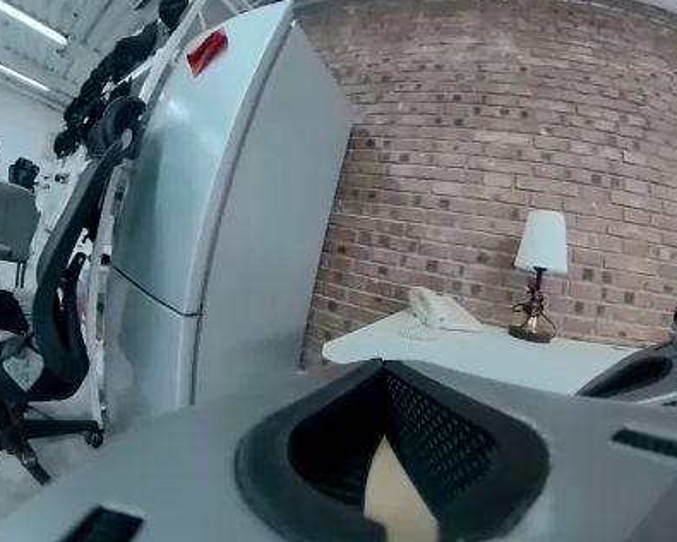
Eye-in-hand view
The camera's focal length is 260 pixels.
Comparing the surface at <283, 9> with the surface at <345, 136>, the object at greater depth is the surface at <345, 136>.
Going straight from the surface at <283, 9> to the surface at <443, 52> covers 784 mm.
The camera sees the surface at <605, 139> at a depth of 568 mm.
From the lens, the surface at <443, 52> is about 850 mm away.
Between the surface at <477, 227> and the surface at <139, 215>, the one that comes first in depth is the surface at <139, 215>.
